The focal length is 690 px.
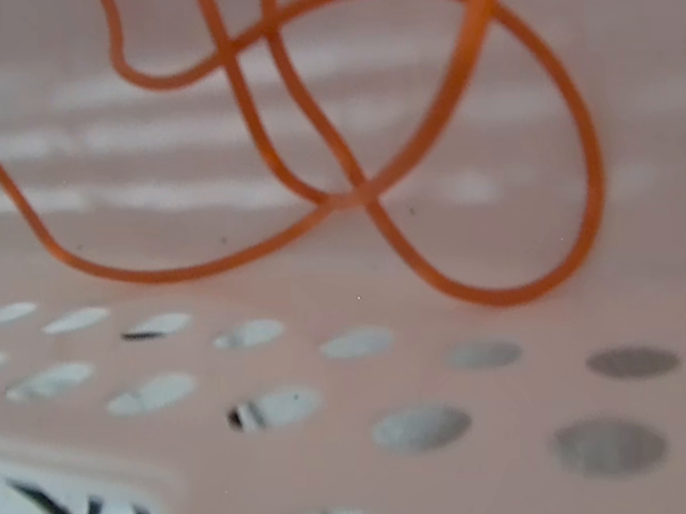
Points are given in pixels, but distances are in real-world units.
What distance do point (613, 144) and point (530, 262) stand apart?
0.02 meters

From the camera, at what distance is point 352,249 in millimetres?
98

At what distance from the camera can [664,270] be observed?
0.253 ft

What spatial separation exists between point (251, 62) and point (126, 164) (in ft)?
0.10

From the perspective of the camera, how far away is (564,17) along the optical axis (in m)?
0.08

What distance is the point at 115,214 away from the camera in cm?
11.9

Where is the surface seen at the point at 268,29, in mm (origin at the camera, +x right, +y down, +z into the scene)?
(-10, -30, 97)

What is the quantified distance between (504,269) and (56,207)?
0.08m

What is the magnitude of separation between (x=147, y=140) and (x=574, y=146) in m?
0.07

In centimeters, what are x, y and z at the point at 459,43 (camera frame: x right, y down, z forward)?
(1.5, -2.5, 8.4)

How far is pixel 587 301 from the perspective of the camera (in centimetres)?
8.1

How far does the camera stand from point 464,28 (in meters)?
0.08

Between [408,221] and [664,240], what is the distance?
1.29 inches

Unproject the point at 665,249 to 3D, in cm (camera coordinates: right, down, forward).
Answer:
(3.8, -0.1, 7.6)

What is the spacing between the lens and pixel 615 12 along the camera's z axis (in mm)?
74

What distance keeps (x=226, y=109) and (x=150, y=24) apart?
18 mm

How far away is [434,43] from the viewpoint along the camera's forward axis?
85 mm

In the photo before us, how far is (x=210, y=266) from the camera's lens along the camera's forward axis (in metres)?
0.11
